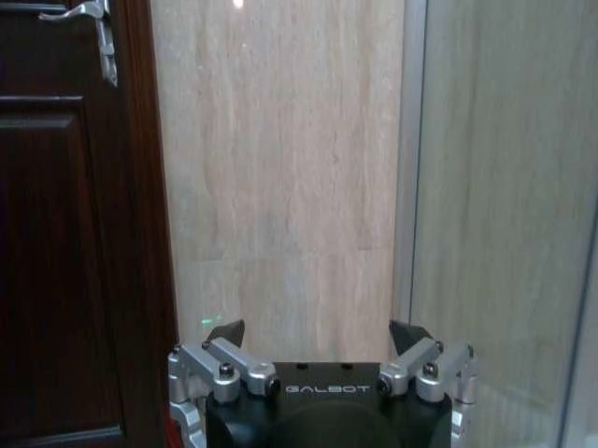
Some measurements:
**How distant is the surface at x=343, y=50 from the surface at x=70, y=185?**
Just about 24.5 inches.

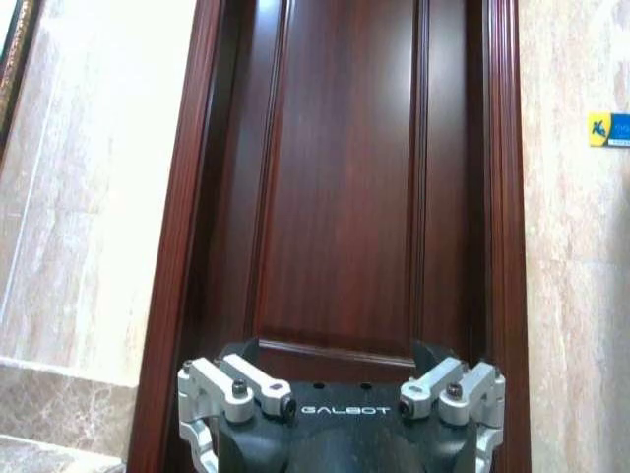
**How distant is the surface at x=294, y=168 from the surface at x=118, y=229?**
Just about 18.0 inches.

